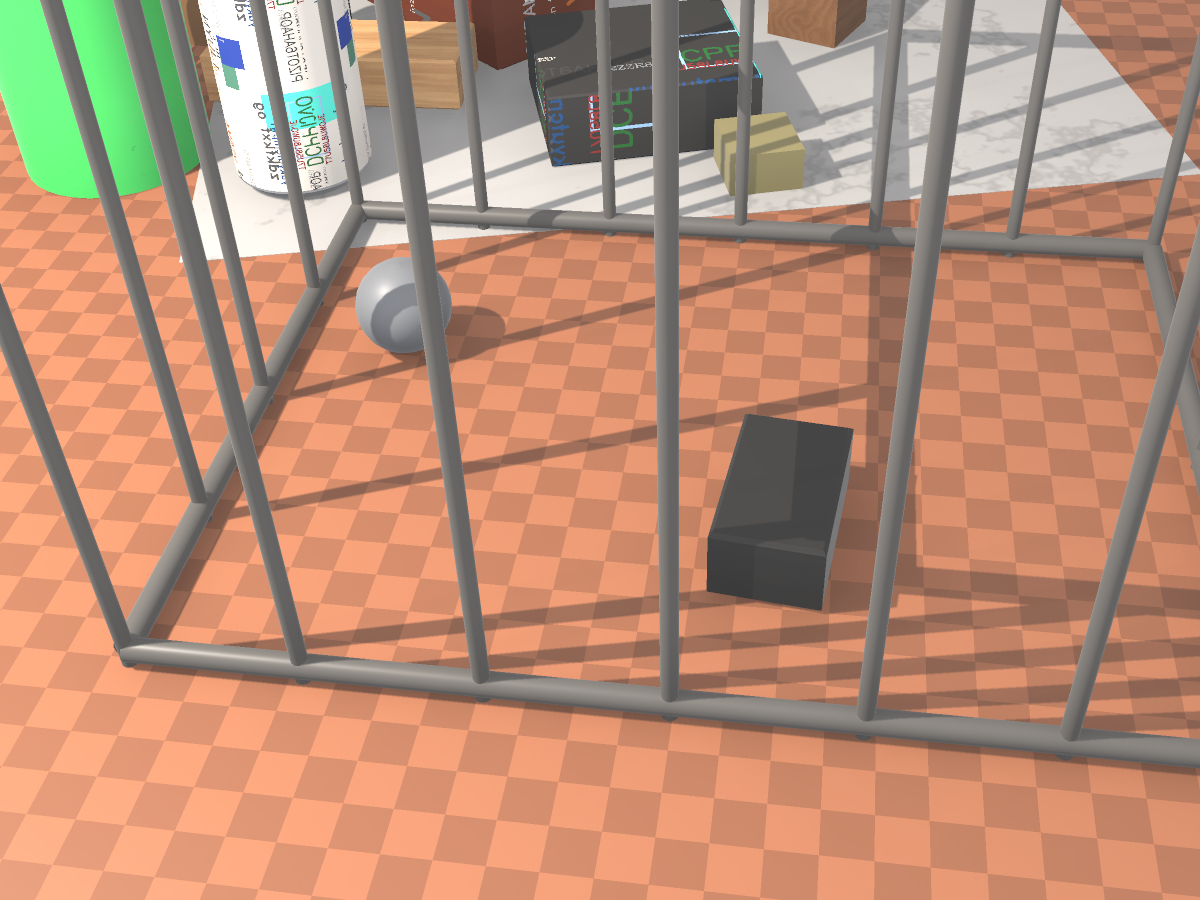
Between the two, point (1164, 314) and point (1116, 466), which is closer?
point (1116, 466)

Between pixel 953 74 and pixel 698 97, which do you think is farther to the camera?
pixel 698 97

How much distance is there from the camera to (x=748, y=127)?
48.7 cm

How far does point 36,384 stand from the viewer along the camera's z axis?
1.036 feet

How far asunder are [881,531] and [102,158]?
20.0 cm

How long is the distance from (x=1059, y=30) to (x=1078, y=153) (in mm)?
111

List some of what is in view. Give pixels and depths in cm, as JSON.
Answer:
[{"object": "ball", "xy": [395, 306], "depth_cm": 45.2}, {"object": "box", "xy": [576, 79], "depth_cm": 55.4}]

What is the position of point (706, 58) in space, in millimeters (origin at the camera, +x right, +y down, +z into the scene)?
(42, -154, 564)

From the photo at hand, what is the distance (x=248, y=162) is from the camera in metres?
0.54

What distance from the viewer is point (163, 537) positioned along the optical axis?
0.41 m

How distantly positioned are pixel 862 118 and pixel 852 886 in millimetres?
356

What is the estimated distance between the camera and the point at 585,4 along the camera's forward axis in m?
0.64

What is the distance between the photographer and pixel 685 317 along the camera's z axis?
1.587 feet

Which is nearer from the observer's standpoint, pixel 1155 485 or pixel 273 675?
pixel 273 675

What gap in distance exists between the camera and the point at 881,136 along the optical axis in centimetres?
48.1

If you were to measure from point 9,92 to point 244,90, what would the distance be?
0.09 meters

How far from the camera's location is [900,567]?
0.39 m

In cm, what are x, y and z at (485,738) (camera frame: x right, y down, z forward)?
(-2.8, 7.1, 35.3)
